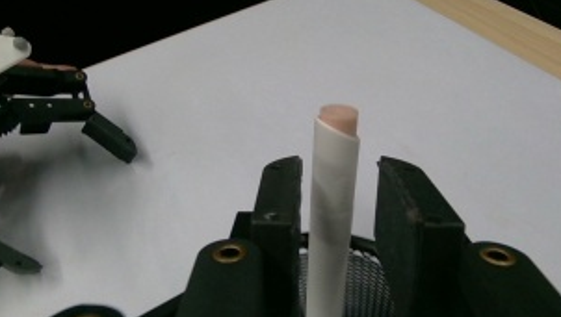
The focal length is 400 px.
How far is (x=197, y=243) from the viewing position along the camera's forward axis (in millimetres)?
255

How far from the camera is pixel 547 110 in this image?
289 millimetres

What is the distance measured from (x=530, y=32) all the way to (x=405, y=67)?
6.09 inches

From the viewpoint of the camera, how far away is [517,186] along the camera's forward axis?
0.25 meters

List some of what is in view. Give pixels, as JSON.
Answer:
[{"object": "white pencil", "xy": [331, 243]}, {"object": "black cup", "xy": [370, 306]}]

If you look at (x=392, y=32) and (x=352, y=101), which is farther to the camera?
(x=392, y=32)

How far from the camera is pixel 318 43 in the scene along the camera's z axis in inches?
15.00

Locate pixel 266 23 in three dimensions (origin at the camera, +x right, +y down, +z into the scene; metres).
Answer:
(-0.014, -0.140, 0.417)

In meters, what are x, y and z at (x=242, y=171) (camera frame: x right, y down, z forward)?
(-0.027, 0.009, 0.289)

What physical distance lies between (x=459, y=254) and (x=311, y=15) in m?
0.38

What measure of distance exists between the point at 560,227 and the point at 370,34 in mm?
234

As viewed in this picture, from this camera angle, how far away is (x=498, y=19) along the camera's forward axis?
1.336ft

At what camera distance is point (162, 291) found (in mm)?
236

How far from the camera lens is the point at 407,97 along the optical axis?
0.32 m

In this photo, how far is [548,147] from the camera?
0.27 m

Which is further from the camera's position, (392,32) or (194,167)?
(392,32)

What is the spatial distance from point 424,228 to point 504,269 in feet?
0.05

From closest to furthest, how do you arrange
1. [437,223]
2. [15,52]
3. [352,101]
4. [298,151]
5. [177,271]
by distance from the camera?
[437,223] < [15,52] < [177,271] < [298,151] < [352,101]
